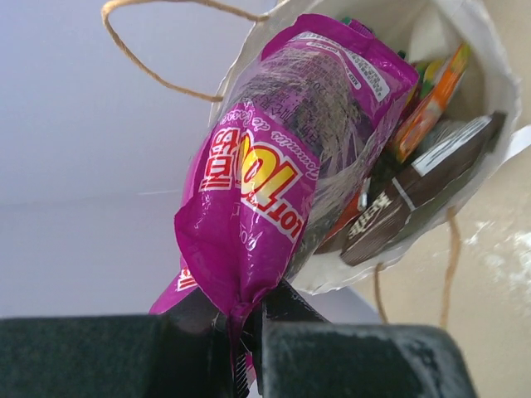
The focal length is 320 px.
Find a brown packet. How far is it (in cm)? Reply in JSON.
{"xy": [440, 173], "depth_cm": 25.9}
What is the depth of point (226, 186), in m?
0.097
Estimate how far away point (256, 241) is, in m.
0.090
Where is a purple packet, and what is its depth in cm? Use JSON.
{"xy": [297, 140], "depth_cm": 10.3}
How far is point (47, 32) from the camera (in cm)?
43.5
